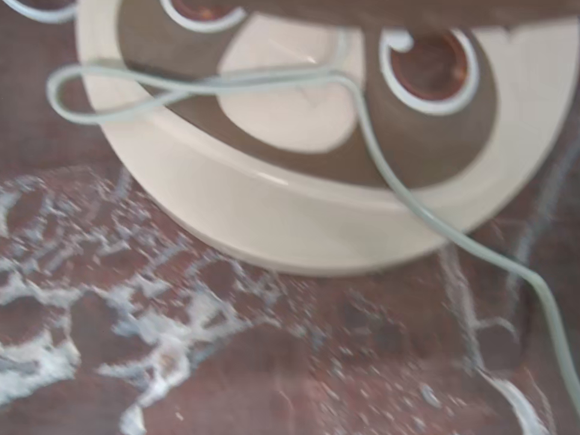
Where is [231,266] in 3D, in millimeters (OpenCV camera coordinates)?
(-26, 21, 178)

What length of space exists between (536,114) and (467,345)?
0.09 meters

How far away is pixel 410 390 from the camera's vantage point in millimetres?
166

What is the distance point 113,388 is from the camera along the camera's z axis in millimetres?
164

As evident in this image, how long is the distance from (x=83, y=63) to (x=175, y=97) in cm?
4.7

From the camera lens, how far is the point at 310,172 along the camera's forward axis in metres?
0.16

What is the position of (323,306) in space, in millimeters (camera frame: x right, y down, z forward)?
(15, 37, 175)

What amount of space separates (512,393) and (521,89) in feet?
0.39

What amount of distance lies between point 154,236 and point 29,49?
0.356 feet

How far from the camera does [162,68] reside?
17.0 centimetres

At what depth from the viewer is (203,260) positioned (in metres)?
0.18

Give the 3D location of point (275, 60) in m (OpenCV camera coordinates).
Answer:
(-0.006, -0.057, 0.169)

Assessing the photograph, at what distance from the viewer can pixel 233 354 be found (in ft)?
0.55

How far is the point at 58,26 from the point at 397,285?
7.83 inches

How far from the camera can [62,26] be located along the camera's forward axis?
8.11 inches

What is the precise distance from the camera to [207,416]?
0.531 ft

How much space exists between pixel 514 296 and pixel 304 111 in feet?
0.38

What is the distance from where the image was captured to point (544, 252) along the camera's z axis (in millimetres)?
183
